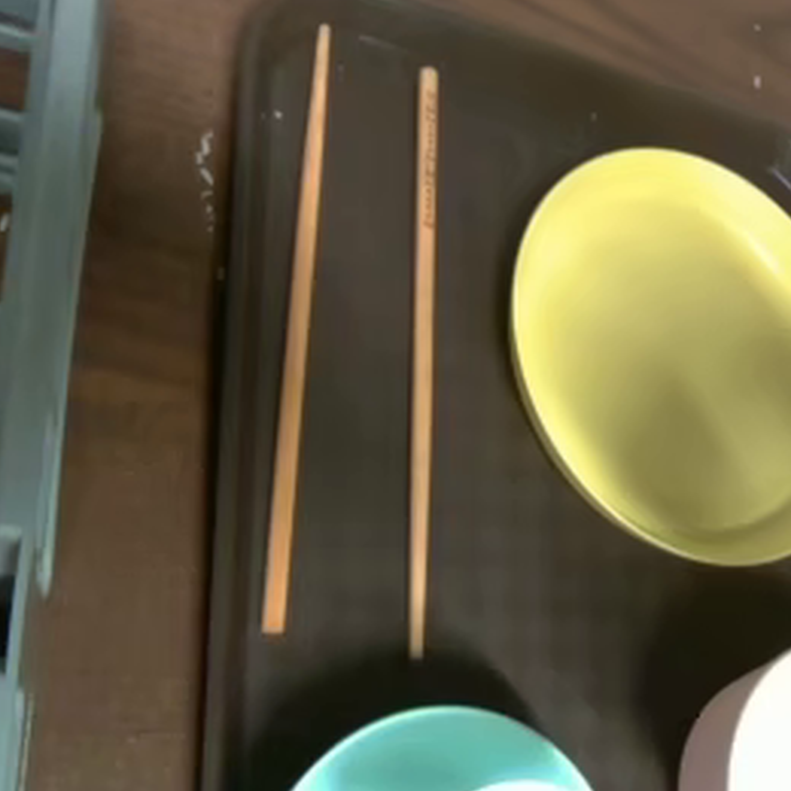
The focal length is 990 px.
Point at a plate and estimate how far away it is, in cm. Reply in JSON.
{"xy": [682, 324], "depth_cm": 43.8}
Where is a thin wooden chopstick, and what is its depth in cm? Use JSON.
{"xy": [317, 83], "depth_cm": 37.9}
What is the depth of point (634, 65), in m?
0.462
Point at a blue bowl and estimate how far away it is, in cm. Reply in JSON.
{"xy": [439, 749], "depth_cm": 30.3}
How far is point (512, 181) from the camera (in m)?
0.413
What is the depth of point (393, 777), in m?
0.298
